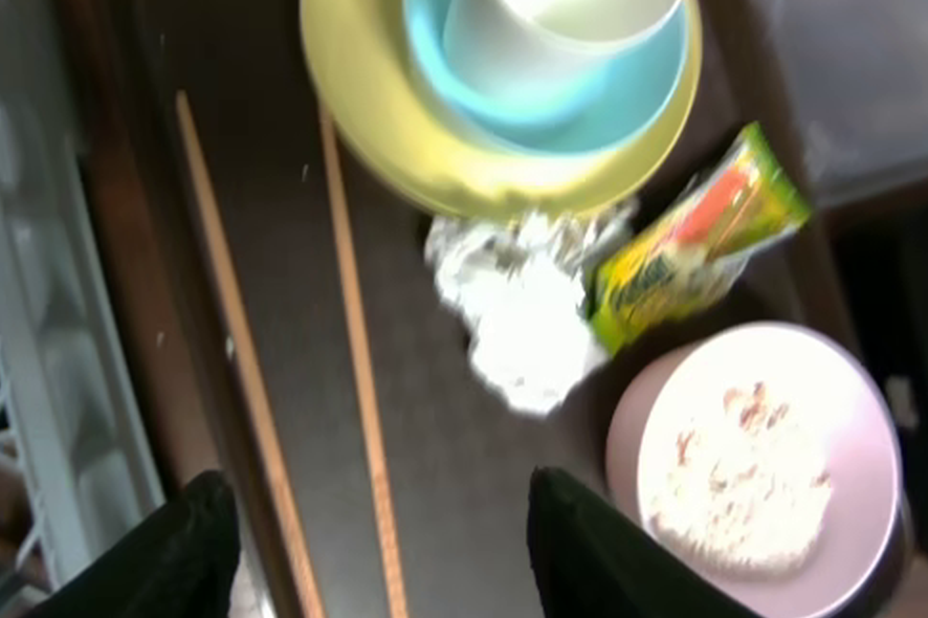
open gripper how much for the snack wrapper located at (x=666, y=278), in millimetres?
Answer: 45 mm
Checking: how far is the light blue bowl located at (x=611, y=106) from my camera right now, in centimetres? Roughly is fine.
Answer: 26 cm
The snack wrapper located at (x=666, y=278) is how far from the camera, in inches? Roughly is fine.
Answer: 11 in
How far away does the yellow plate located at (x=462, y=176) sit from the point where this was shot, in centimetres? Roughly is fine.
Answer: 27 cm
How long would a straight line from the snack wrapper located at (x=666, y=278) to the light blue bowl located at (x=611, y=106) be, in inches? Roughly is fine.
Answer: 3 in
